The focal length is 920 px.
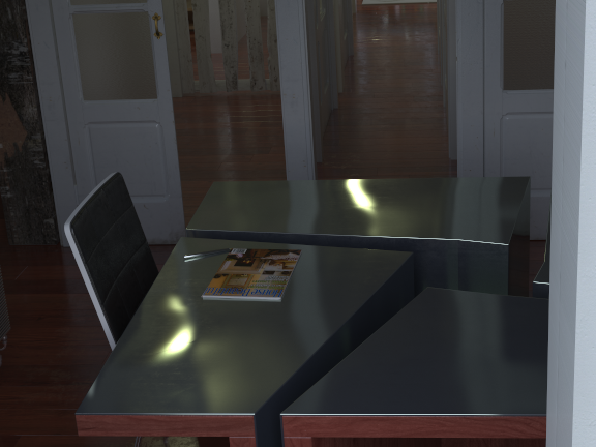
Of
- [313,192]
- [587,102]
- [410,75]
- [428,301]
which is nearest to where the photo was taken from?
[587,102]

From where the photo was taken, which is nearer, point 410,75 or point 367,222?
point 367,222

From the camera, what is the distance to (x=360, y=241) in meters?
2.88

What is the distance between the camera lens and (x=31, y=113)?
439 cm

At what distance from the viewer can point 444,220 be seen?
2930mm

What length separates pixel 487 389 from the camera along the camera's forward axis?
2.05 m

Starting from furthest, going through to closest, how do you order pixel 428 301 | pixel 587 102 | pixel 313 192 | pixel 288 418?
pixel 313 192 → pixel 428 301 → pixel 288 418 → pixel 587 102

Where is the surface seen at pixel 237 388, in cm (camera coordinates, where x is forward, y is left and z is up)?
(213, 13, -37)

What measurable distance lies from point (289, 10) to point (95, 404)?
236cm

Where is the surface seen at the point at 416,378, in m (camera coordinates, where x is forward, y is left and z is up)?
(2.11, -0.27, -0.35)

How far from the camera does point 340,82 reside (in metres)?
7.01

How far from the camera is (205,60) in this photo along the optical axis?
7.11 metres

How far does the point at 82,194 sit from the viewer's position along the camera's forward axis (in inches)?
177

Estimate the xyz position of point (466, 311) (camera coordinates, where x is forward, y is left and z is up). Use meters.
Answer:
(2.38, -0.43, -0.23)

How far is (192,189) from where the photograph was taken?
525cm

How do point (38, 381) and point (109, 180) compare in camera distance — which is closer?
point (109, 180)

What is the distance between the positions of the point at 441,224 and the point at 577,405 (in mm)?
1600

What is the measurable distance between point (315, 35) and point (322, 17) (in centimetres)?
90

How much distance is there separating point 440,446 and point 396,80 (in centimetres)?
502

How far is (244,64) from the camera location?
8.14 meters

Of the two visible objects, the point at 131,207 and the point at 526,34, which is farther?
the point at 526,34

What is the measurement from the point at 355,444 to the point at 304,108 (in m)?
2.25

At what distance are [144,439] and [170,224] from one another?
5.13ft
